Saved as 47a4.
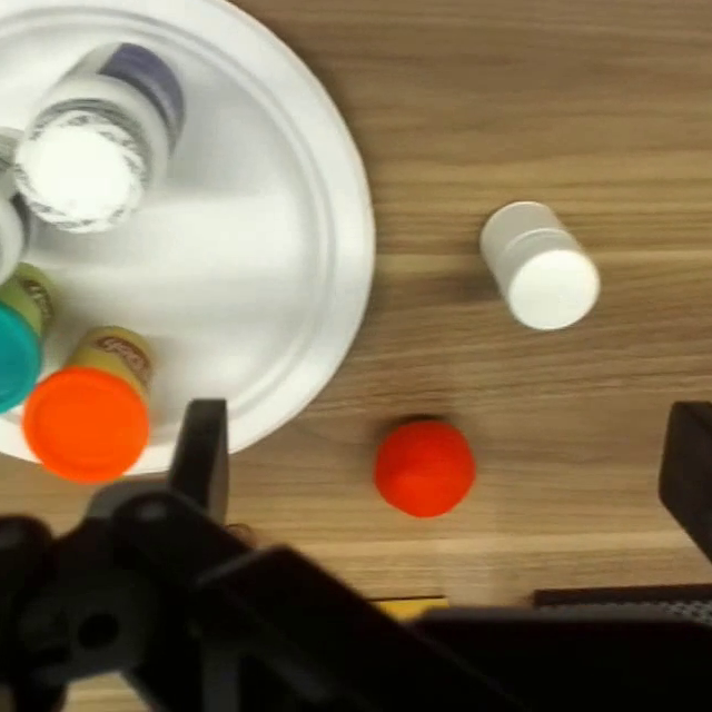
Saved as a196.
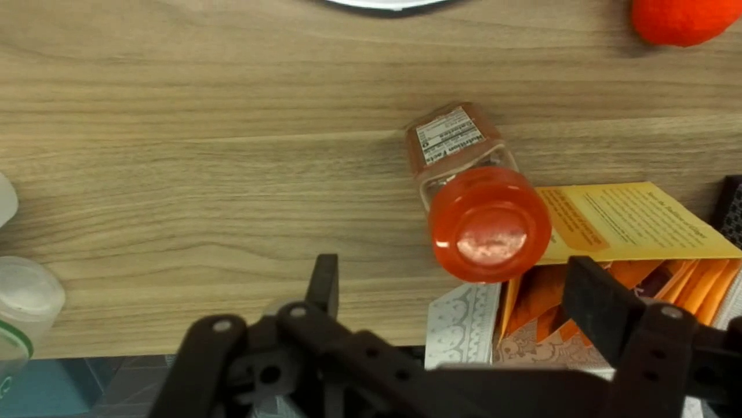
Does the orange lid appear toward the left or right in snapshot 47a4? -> left
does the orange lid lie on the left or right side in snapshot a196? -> right
